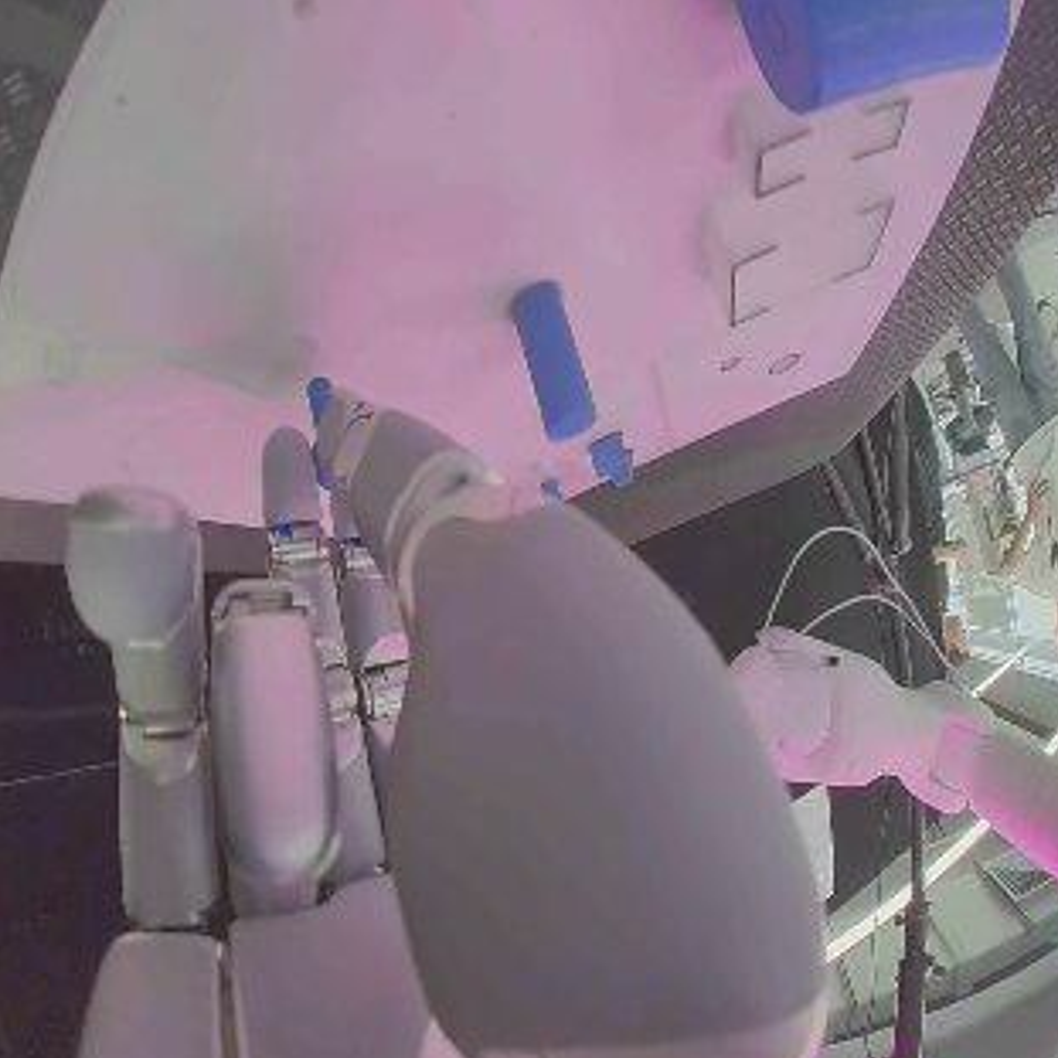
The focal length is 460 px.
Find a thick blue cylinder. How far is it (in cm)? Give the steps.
Pixel: (535, 311)
Edge pixels: (532, 288), (576, 438)
Size in the image = sqrt((576 - 532)^2 + (438 - 288)^2) = 156 px
True size: about 4.3 cm
Distance from the camera = focal length * true size / size in the image = 460 * 4.3 / 156 = 12.7 cm
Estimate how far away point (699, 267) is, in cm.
14.9
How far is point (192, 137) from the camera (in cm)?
6.9
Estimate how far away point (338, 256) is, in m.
0.114
